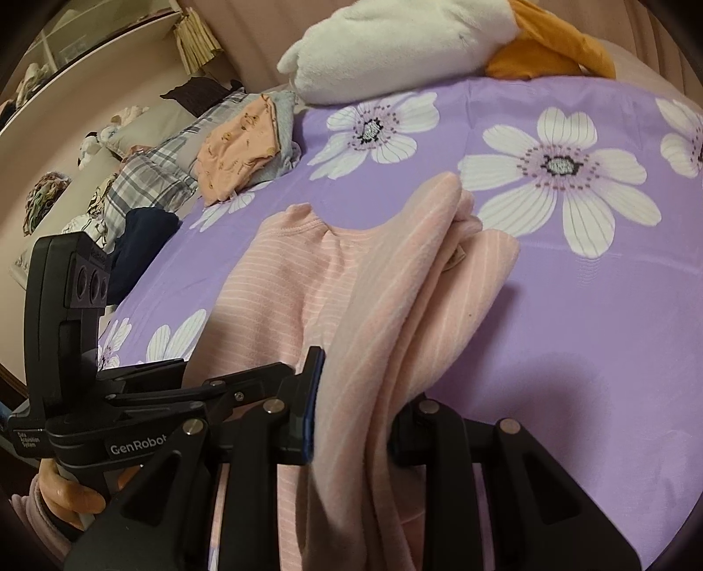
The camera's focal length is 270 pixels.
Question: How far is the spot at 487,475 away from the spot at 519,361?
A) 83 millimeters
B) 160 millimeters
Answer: A

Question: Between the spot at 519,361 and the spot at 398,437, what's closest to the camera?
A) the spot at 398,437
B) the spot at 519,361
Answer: A

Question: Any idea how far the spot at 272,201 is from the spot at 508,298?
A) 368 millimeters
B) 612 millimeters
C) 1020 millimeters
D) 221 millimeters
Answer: A

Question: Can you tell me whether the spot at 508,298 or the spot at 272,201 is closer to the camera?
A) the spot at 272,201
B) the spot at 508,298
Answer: B

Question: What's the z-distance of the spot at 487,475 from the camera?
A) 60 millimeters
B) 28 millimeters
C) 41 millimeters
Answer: A

